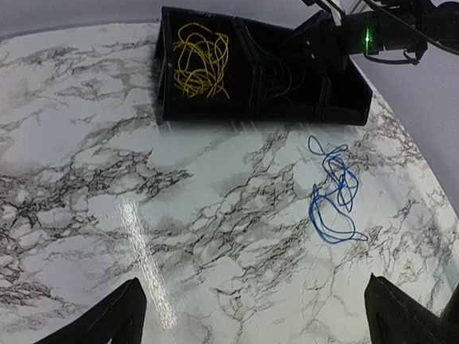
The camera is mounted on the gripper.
If the marble gets towed away from the middle of the image, which side goes last, left or right?
Right.
Suppose two copies of the marble slid sideways at the same speed in opposite directions. Which way, right or left, is the one that exits the photo last going?
Right.
